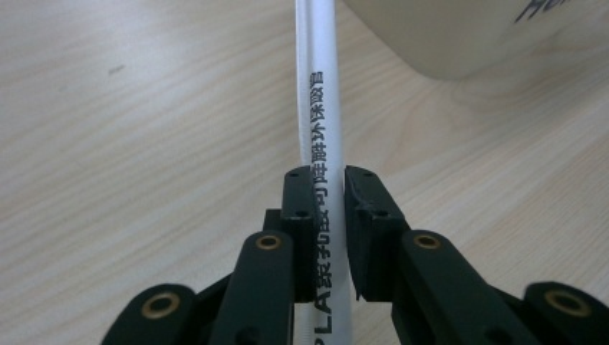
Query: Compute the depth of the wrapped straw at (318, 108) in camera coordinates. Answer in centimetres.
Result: 11.3 centimetres
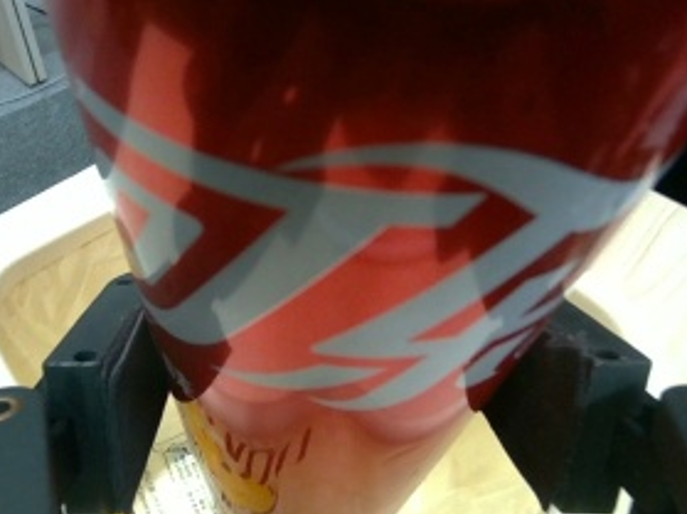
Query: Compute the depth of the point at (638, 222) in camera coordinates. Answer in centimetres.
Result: 42.9 centimetres
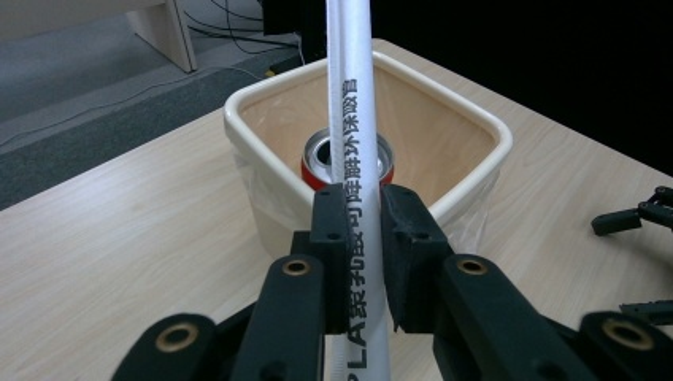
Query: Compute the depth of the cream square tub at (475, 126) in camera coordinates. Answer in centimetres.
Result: 25.9 centimetres
